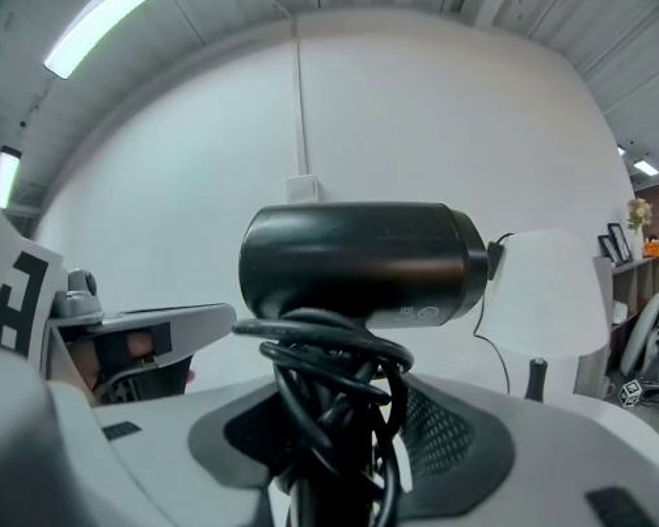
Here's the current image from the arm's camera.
Guess how far the hair dryer located at (358, 261) is from the lens.
a) 9.3 centimeters
b) 14.1 centimeters
a

Camera-to-spot at pixel (180, 294) range?
a) 61.4 centimeters
b) 124.2 centimeters
a

Range to the spot at pixel (248, 359)?
a) 56.2 centimeters
b) 31.5 centimeters
a

Check: the spot at pixel (286, 150) nearer than 120 centimeters to camera?
a) No
b) Yes
b

I'd like the distance from the camera to the spot at pixel (319, 342).
a) 7.9 centimeters
b) 17.3 centimeters
a

Estimate depth: the spot at pixel (287, 231).
a) 9.9 centimeters
b) 34.4 centimeters
c) 5.3 centimeters
d) 18.4 centimeters
a

Work out how far the spot at pixel (197, 277) is from the camera's viewpoint.
a) 130.6 centimeters
b) 60.5 centimeters
b

Please tell me the depth of the spot at pixel (332, 272) as seen from the camera.
a) 17.9 centimeters
b) 9.4 centimeters
c) 5.0 centimeters
b

